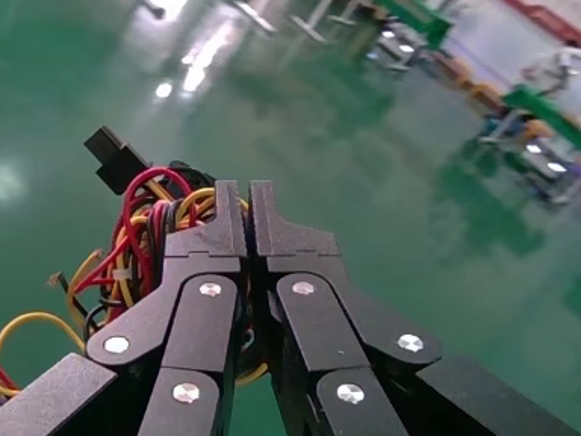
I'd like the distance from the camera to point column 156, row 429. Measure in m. 0.082 m
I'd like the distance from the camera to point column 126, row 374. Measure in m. 0.093 m
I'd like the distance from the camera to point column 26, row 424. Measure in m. 0.080 m
